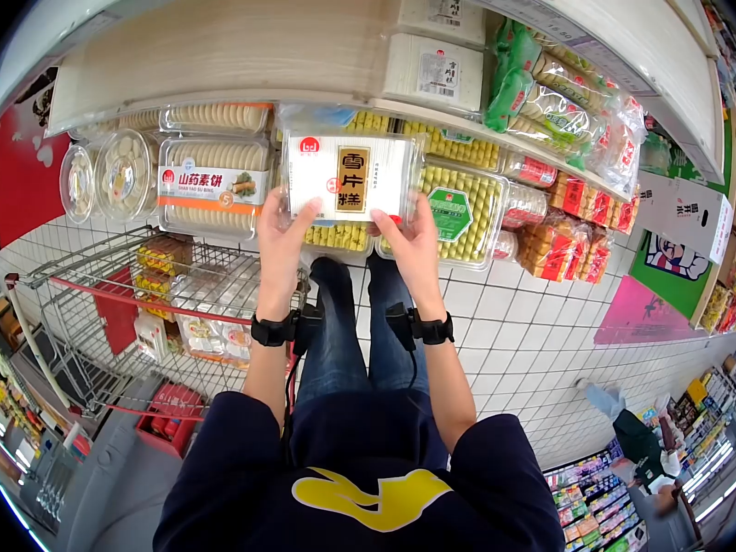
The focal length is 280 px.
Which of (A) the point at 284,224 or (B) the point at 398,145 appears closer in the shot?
(B) the point at 398,145

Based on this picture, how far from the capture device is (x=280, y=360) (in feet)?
1.205

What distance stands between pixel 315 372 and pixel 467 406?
0.389m

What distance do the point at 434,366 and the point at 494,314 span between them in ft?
4.023

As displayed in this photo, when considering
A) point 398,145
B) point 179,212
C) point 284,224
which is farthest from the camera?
point 179,212

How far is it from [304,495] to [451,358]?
26.1 cm

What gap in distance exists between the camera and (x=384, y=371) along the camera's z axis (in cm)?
62.7

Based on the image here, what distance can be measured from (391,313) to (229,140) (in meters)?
0.435

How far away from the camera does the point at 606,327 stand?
5.025 ft

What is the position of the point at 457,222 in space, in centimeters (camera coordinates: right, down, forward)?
(16.4, -9.9, 49.8)

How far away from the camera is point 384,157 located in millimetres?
303

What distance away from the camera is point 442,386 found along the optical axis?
38.0 cm

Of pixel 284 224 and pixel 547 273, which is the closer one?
pixel 284 224

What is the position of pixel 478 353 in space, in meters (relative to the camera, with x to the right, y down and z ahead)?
(0.660, 0.465, 1.560)

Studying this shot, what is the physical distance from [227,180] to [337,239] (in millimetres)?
253

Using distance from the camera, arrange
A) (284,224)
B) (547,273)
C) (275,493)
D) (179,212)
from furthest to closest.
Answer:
(547,273) → (179,212) → (284,224) → (275,493)

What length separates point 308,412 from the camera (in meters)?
0.514

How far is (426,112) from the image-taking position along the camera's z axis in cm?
36.3

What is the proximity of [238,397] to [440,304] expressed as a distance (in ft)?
1.008

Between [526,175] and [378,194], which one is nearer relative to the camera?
[378,194]

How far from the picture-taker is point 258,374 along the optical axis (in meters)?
0.342

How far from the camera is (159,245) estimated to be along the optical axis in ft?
2.145

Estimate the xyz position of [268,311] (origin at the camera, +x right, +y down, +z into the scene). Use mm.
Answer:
(-118, 42, 320)
